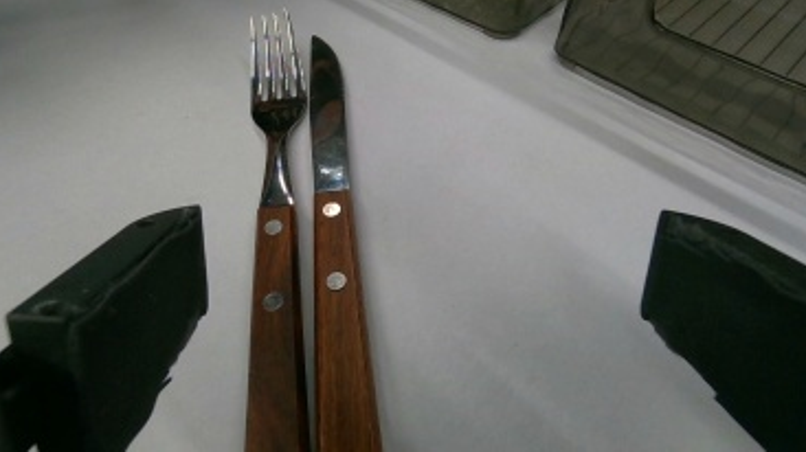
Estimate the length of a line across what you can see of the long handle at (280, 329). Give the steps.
Actual size ≈ 1.4 cm
Edge pixels: (251, 329), (301, 329)
Apparent size = 301 − 251 = 50 px
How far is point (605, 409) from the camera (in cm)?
12.2
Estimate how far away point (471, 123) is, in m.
0.193
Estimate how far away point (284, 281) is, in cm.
14.2
